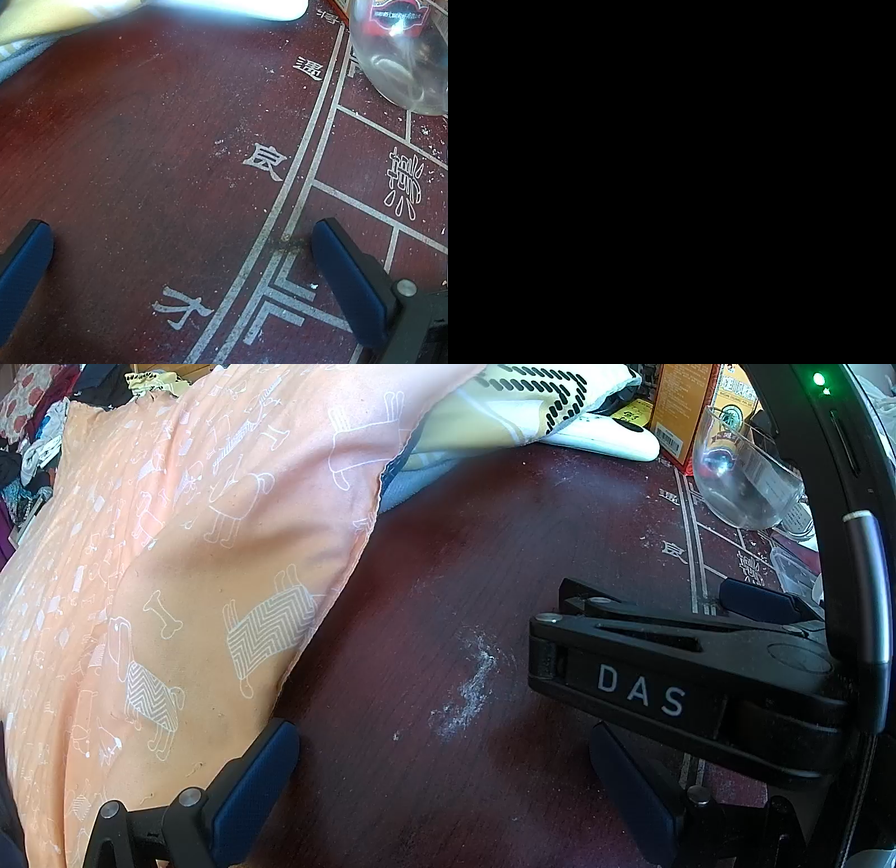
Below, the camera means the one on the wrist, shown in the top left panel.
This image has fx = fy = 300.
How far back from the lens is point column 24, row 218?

around 13.3 cm

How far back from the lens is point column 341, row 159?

around 17.8 cm

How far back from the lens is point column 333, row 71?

around 21.7 cm

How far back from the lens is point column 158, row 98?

around 18.1 cm

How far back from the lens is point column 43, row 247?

around 11.2 cm

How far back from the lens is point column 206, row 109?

around 18.1 cm

